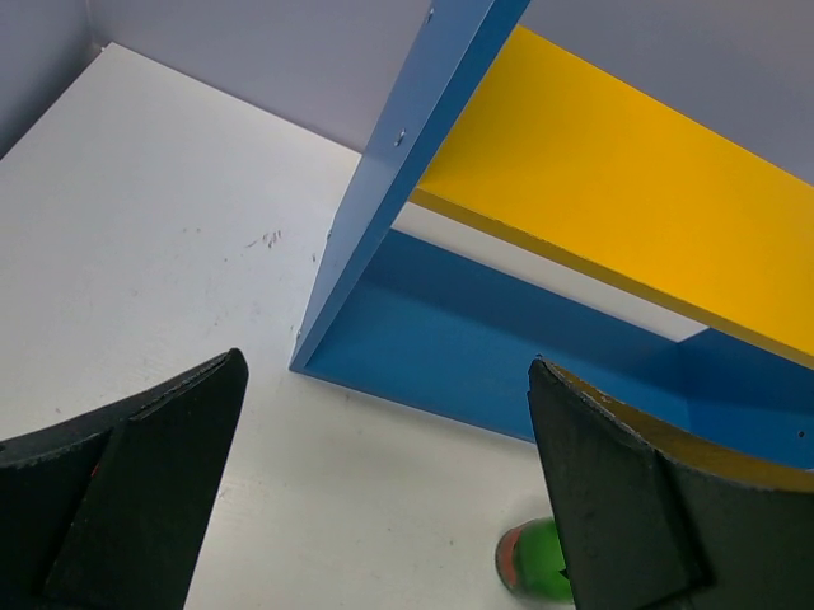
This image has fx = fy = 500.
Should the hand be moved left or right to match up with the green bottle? right
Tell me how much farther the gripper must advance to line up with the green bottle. approximately 2.0 cm
